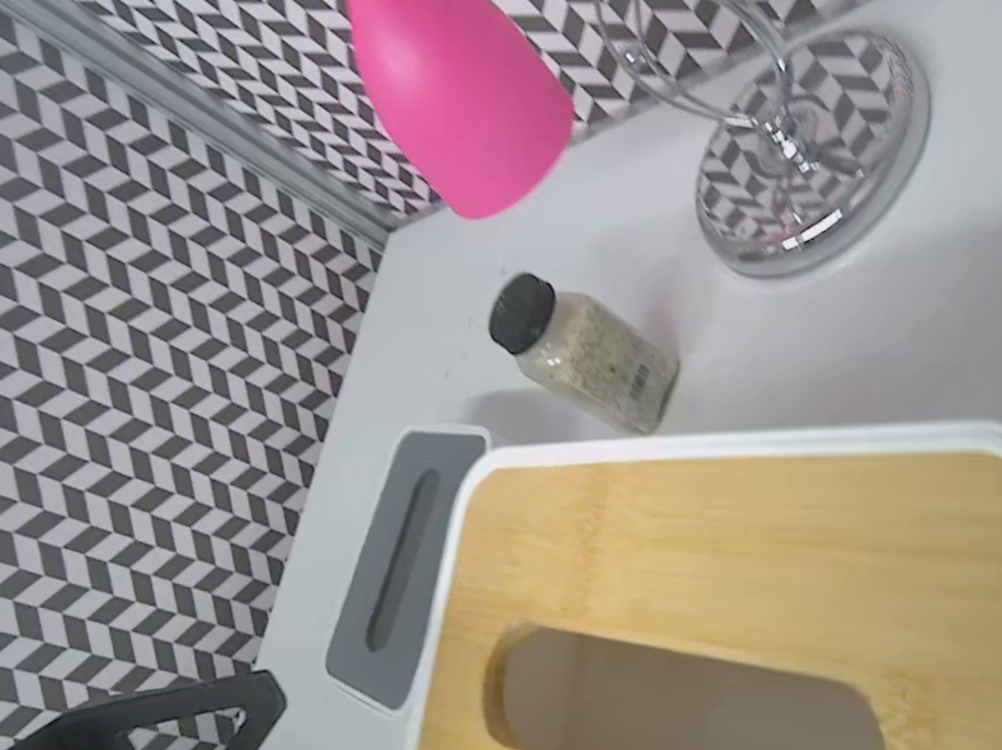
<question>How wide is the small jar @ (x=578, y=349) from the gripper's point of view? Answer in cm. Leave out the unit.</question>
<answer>5.1</answer>
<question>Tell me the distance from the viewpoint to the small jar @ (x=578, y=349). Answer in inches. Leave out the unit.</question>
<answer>18.7</answer>
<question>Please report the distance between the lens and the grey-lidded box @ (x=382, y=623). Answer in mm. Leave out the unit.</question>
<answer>593</answer>
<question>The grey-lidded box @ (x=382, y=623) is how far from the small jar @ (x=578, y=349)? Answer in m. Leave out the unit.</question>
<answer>0.243</answer>
